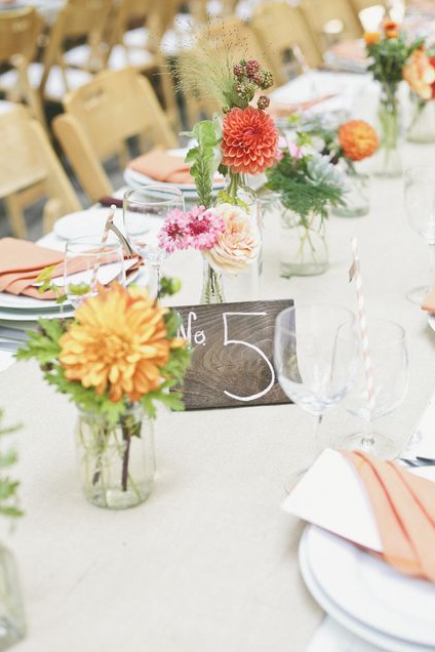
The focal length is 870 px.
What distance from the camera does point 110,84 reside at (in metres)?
2.41

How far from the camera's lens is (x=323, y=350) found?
3.19 ft

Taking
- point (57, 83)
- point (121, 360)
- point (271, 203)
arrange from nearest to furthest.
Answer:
point (121, 360) < point (271, 203) < point (57, 83)

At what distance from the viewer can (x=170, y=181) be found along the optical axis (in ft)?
6.19

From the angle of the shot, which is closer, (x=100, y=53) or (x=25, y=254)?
(x=25, y=254)

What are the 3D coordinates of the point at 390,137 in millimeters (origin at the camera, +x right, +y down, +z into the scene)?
(418, -455, 2095)

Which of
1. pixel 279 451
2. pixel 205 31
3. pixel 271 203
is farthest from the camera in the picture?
pixel 271 203

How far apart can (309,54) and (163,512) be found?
3.07 m

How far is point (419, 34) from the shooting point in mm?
2951

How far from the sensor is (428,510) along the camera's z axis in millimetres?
875

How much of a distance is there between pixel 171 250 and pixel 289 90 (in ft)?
6.02

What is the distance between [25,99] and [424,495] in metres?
4.15

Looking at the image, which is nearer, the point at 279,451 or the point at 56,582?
the point at 56,582

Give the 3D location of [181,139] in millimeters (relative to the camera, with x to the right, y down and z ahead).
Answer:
(-201, -1027, 4794)

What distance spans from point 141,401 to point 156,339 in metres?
0.07

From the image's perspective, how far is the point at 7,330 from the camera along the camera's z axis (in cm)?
134

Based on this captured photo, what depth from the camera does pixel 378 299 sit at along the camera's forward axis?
145 centimetres

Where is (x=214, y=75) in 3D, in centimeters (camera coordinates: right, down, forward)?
(0, -36, 124)

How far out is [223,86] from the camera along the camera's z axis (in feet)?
4.06

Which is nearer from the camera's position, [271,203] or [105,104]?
[271,203]

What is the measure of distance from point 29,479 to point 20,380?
0.26m

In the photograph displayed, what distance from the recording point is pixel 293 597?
0.83m

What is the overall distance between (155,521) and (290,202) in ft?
2.32
